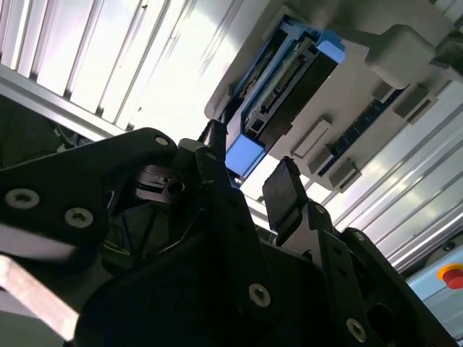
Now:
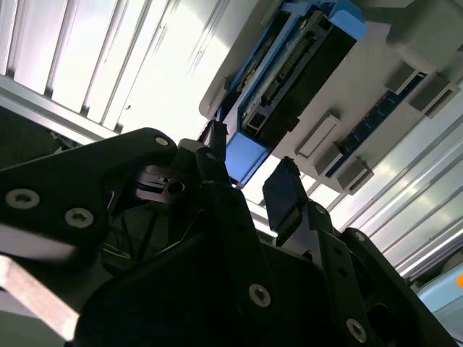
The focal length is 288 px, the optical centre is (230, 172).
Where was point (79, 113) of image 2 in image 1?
[94, 113]
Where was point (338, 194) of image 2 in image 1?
[329, 192]
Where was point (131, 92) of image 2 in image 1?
[143, 96]
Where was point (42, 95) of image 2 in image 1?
[61, 96]
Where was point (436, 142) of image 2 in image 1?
[419, 146]
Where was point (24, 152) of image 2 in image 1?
[27, 148]
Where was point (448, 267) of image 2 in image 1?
[430, 261]
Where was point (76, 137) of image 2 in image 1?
[89, 135]
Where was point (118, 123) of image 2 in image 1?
[129, 124]
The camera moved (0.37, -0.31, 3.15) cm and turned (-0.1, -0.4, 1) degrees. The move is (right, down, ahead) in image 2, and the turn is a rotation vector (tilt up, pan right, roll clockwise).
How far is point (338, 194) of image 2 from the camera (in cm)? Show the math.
In image 1: (329, 192)
Lens distortion: small
Corrected for the turn = (329, 192) rotated by (0.1, 0.4, -1) degrees = (332, 190)
Disparity in x = 332 − 338 = -6 px, too small to triangulate
Estimated depth ≈ 36.7 cm
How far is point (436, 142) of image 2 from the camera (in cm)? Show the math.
In image 1: (419, 146)
Lens distortion: small
Corrected for the turn = (419, 146) rotated by (0.1, 0.4, -1) degrees = (421, 142)
Disparity in x = 421 − 436 = -15 px
Pixels from centre = 421 − 230 = 191 px
Depth = (focal length × move right − pixels from centre × move ahead) / disparity = (288 × 0.37 − 191 × 3.15) / (-15) = (106.56 − 601.65) / (-15) = -495.09 / (-15) = 33.0 cm
